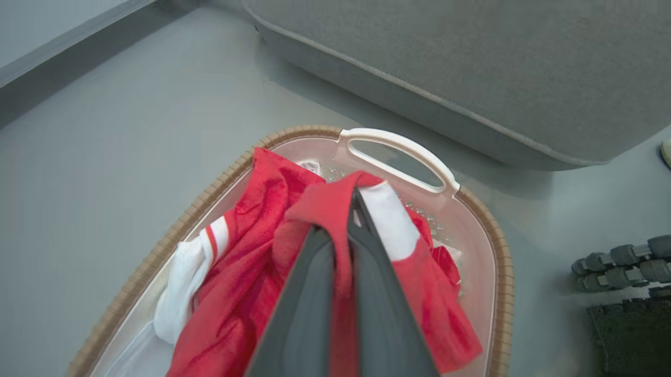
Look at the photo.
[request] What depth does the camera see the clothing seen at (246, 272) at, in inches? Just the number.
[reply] 6.3
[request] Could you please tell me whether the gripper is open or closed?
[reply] Nearly closed
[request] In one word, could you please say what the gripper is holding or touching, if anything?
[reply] Fabric
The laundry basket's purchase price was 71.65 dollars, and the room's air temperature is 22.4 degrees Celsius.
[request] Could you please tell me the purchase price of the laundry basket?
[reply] The laundry basket's purchase price was 71.65 dollars.
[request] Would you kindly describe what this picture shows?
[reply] A dark two-fingered gripper reaches into an oval basket with a white handle that holds red and white fabric items, on a grey floor beside a large grey upholstered piece of furniture.
